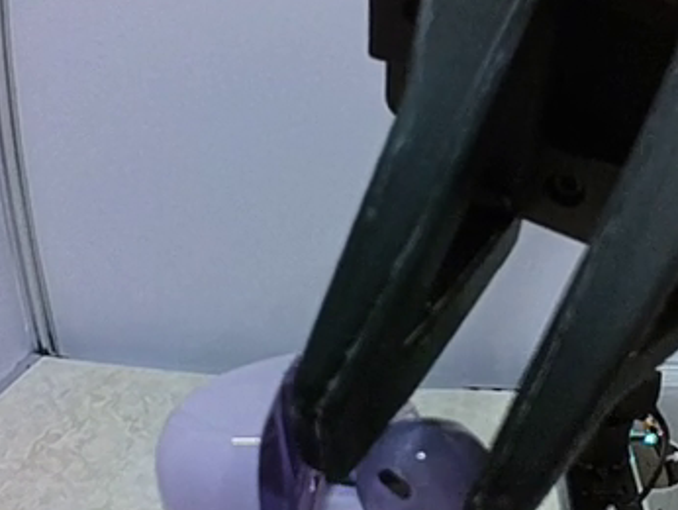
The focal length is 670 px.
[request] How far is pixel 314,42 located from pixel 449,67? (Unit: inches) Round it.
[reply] ~28 in
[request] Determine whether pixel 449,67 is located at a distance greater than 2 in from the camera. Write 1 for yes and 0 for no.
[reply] 1
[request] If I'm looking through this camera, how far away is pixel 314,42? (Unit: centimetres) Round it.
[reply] I'd estimate 75 cm.
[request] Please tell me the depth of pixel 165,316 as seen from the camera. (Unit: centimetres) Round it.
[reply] Around 92 cm.
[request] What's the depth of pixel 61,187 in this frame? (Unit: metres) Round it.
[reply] 0.88 m or so.
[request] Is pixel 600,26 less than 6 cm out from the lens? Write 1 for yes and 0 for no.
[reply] 0
